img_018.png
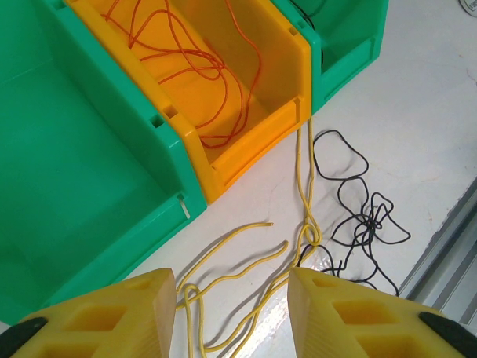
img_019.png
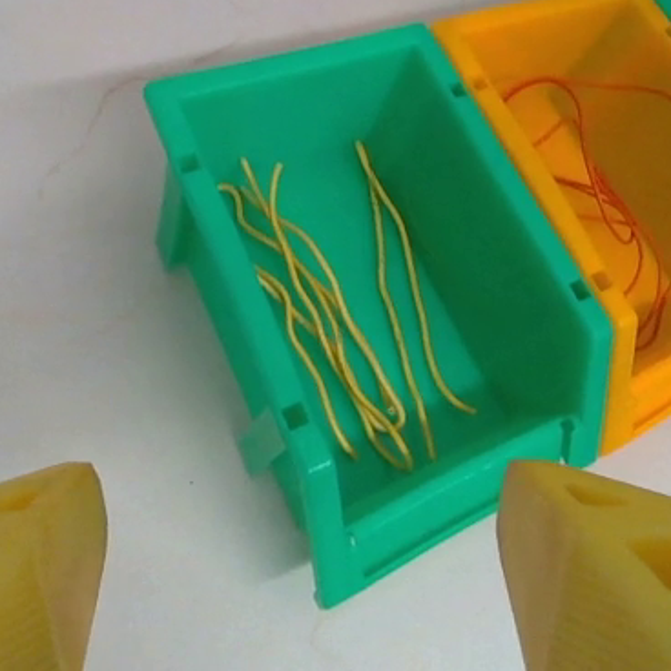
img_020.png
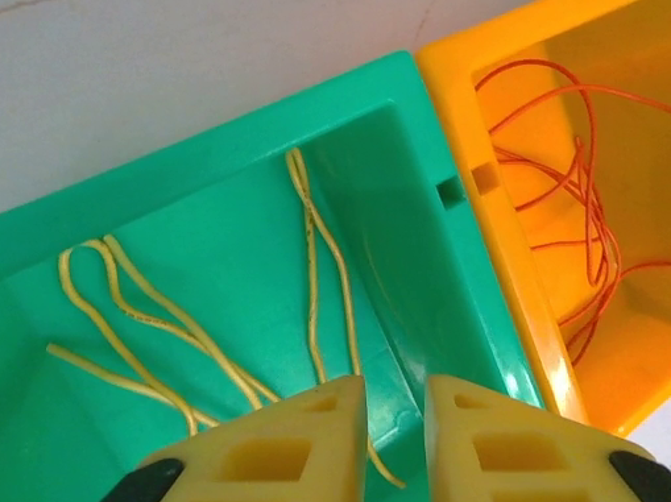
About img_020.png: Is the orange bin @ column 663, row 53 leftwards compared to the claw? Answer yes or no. no
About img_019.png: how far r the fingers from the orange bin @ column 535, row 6 about 27.0cm
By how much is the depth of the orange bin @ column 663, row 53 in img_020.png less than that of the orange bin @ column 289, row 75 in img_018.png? 5.7cm
